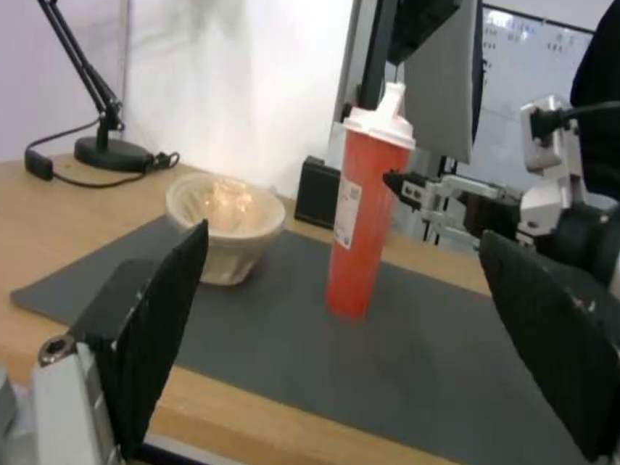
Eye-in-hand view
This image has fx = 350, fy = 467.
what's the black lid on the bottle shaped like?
the lid isn't black, it's white with a spout

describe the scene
A pale bowl and a tall red bottle stand on a dark grey mat on a wooden table, with black gripper fingers on either side and another robot arm at the right.

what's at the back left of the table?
a black desk lamp

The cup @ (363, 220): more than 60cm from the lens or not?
No.

